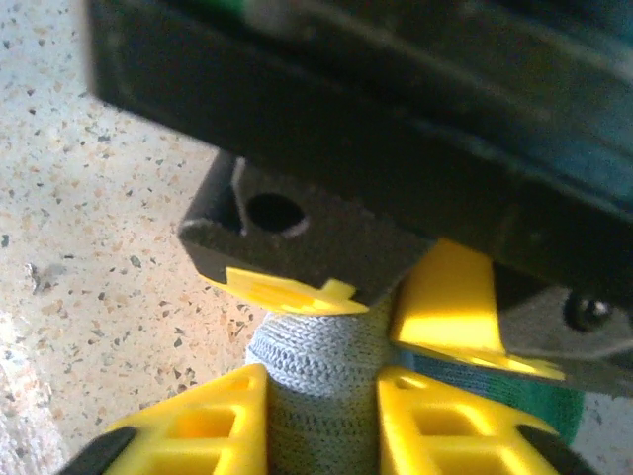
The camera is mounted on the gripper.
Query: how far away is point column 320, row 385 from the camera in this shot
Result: 7.7 cm
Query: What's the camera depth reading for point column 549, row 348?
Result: 4.5 cm
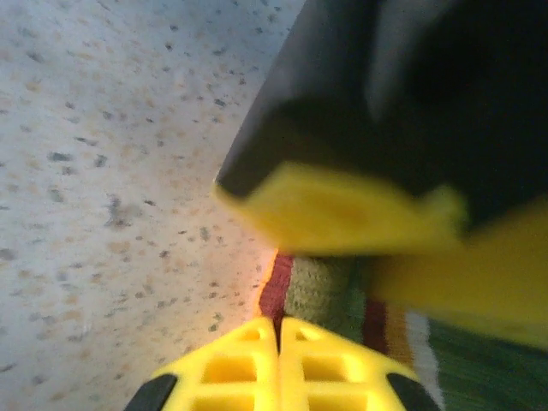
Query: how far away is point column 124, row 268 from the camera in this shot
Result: 9.7 cm
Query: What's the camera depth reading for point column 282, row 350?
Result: 7.0 cm
